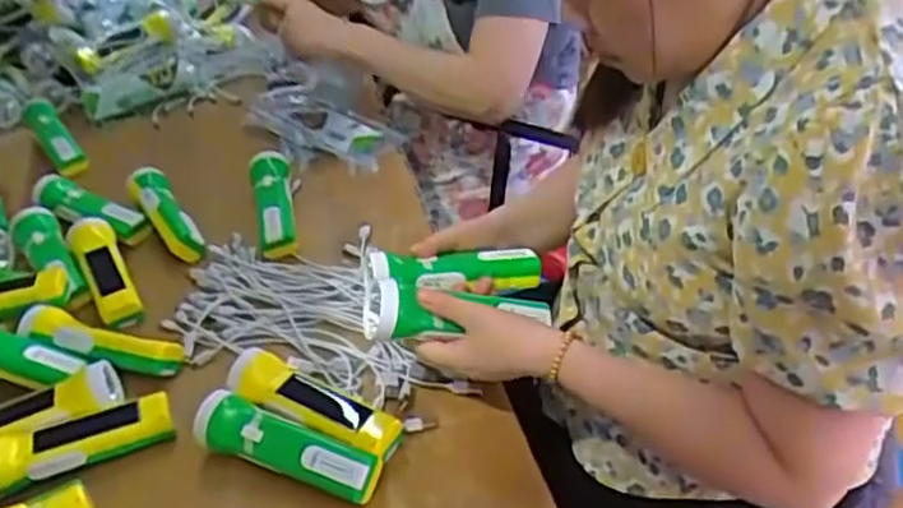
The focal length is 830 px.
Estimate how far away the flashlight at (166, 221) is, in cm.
99.7
